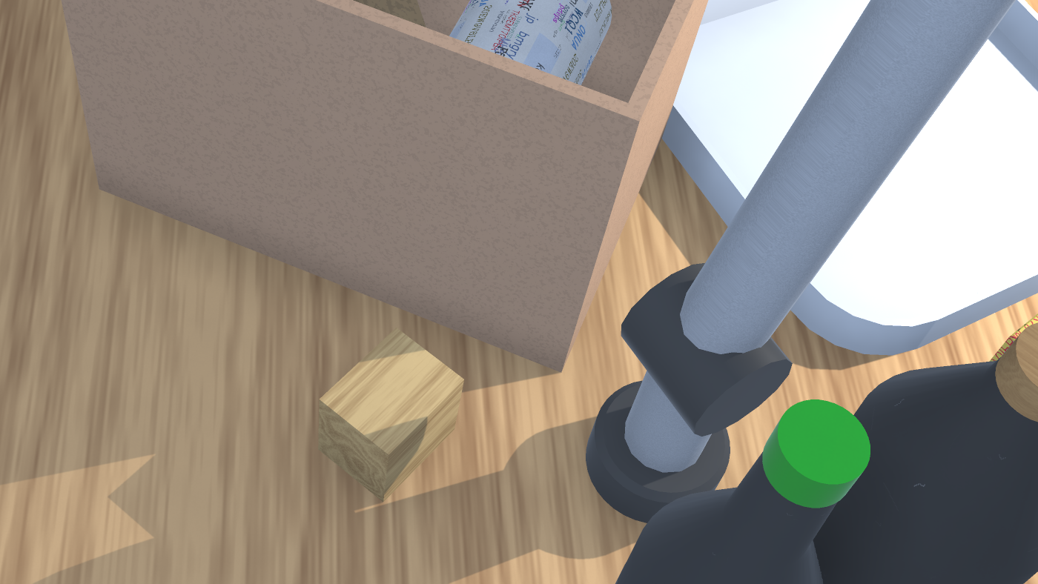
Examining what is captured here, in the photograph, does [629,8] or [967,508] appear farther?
[629,8]

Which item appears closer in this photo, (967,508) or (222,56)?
(967,508)

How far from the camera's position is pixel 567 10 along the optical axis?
0.732m

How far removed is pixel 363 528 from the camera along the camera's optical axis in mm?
704

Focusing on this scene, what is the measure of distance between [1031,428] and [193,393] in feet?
1.495

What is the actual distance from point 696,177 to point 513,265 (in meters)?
0.204

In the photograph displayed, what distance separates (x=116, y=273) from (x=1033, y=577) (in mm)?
547

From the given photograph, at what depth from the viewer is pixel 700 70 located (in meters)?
0.925

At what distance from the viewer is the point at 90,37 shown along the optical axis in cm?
69.3

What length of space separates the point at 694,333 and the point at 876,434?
0.461 feet

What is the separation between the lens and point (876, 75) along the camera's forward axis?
497 millimetres

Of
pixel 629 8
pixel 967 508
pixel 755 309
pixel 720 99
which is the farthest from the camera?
pixel 720 99

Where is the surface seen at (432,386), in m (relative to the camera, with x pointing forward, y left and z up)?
(0.694, 0.045, -0.049)

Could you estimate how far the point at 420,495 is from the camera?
28.32 inches

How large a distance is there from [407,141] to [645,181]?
243 mm

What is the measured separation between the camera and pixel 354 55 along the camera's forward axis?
630 millimetres

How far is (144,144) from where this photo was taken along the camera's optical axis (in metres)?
0.750

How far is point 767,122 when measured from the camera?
905 millimetres

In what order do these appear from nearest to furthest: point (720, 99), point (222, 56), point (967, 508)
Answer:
point (967, 508) → point (222, 56) → point (720, 99)

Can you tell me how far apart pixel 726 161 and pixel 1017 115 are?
22.7 cm

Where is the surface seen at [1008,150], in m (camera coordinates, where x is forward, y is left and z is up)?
(0.921, -0.338, 0.098)

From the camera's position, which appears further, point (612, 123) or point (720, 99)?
point (720, 99)

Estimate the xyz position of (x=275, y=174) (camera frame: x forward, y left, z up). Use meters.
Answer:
(0.727, 0.133, 0.064)
